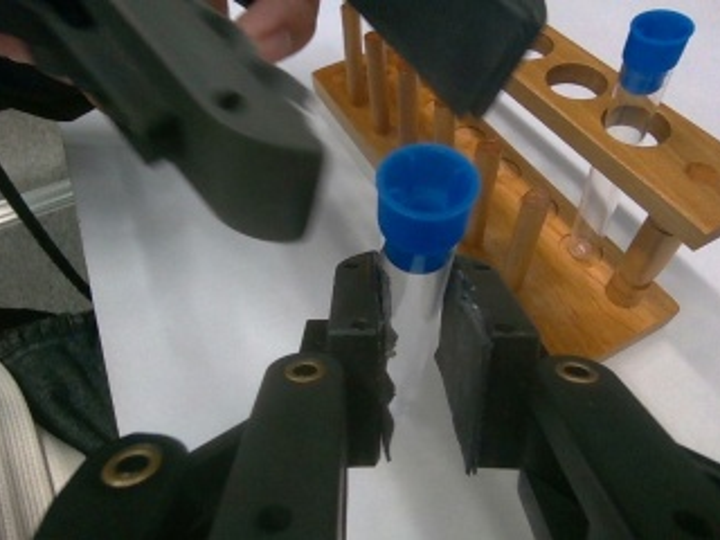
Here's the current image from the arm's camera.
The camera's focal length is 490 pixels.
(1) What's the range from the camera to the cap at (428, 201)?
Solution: 70 millimetres
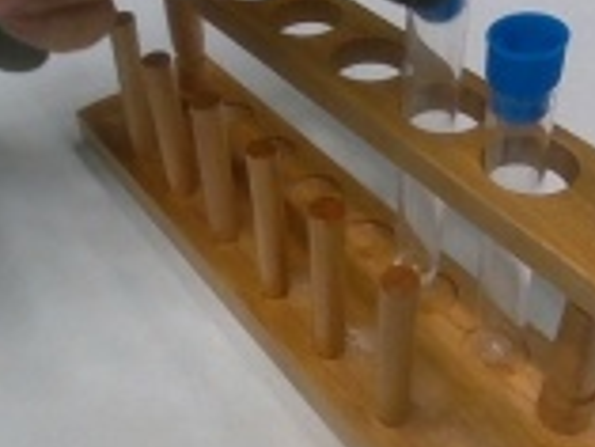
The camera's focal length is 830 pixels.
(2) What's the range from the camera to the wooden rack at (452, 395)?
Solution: 240 millimetres
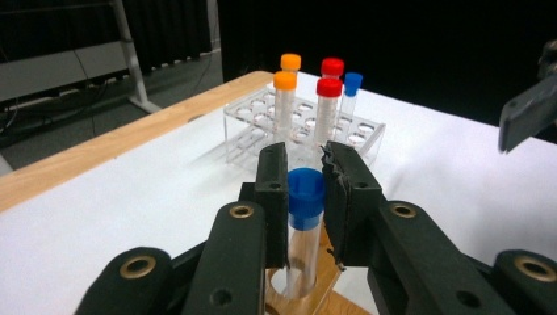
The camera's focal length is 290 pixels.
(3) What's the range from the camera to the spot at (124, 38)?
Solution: 1517 millimetres
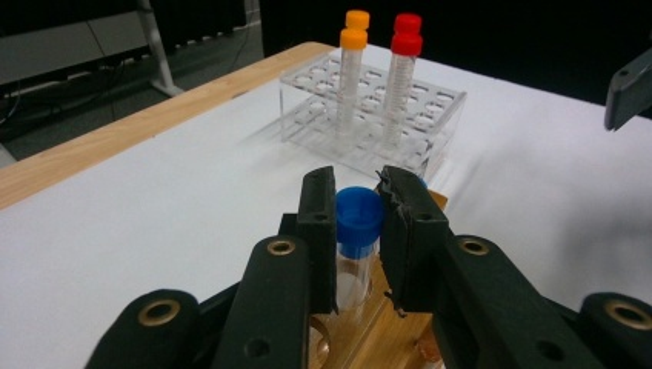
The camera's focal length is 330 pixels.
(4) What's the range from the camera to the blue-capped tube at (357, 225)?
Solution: 90 millimetres
